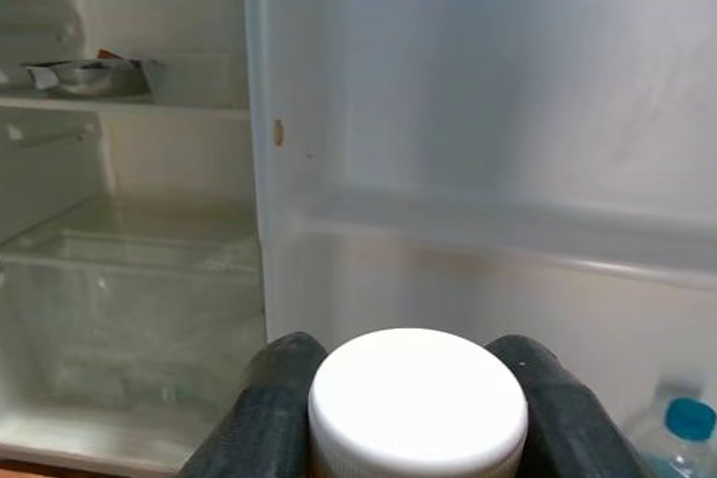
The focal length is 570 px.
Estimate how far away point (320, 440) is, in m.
0.07
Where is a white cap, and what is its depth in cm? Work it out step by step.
Location: (419, 411)
Edge pixels: (312, 446), (522, 446)
Size in pixels = 522 - 312 = 210 px
Real size ≈ 2.5 cm
Distance = focal length * real size / size in pixels = 570 * 2.5 / 210 = 6.8 cm
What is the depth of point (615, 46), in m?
0.31
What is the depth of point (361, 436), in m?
0.07
